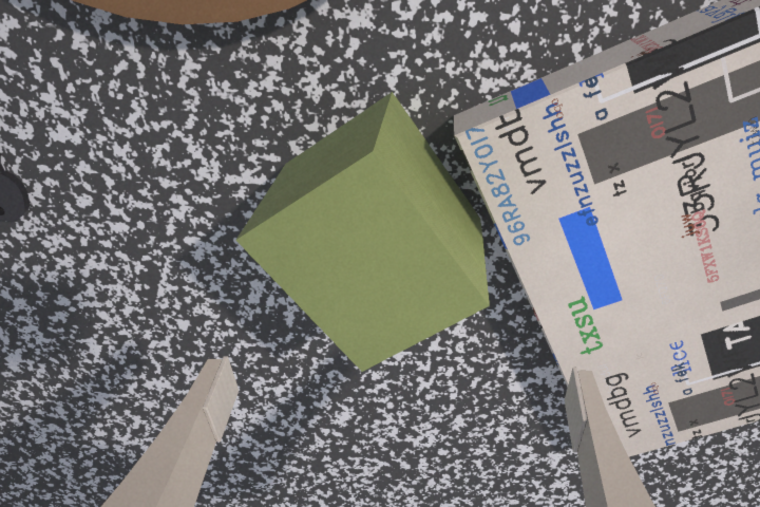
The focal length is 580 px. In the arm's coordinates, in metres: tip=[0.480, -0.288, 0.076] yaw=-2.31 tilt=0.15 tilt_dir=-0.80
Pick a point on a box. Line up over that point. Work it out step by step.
Box: pixel (707, 212)
Going straight down, the gripper lands at: (409, 299)
Offset right in the picture ≈ 0.099 m
Offset up in the picture ≈ 0.015 m
Picture right, in the arm's axes = (cos(yaw), sin(yaw)) = (cos(-2.31), sin(-2.31)) = (-0.674, -0.739)
Picture up, in the arm's axes = (-sin(yaw), cos(yaw)) = (0.739, -0.674)
Move = offset right × picture right + offset up × picture up = 0.099 × (-0.674, -0.739) + 0.015 × (0.739, -0.674) = (-0.056, -0.083) m
Target = tip + move = (0.480, -0.288) + (-0.056, -0.083) = (0.424, -0.371) m
Distance to move = √((-0.056)² + (-0.083)²) = 0.100 m
Lined up before moving (within 0.02 m)? 0.100 ≥ 0.02, so no
